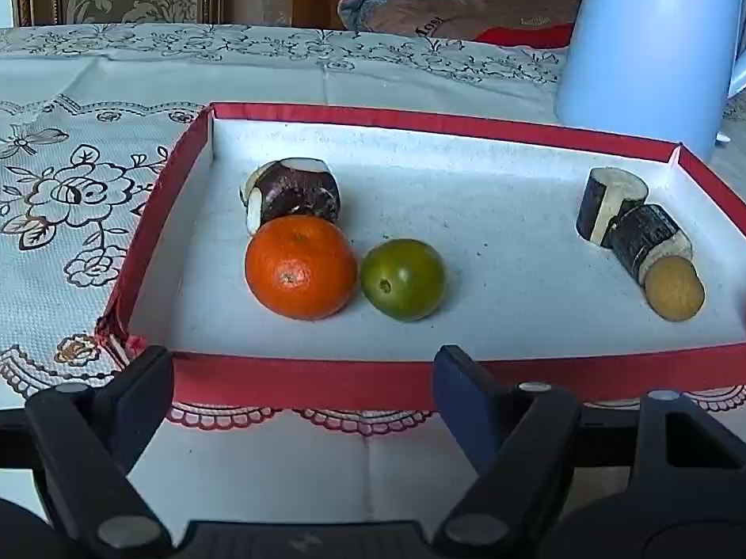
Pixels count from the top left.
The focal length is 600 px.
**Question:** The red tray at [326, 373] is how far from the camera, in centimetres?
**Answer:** That's 17.6 cm.

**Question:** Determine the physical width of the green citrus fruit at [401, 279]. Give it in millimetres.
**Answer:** Looks like 35 mm.

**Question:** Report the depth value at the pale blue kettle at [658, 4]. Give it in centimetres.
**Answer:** It's 36.7 cm away.

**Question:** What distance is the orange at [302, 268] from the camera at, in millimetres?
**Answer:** It's 220 mm away.

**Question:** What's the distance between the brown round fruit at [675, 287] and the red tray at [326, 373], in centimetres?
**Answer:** I'd say 17.2 cm.

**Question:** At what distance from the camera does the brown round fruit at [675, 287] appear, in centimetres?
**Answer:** Approximately 23.1 cm.

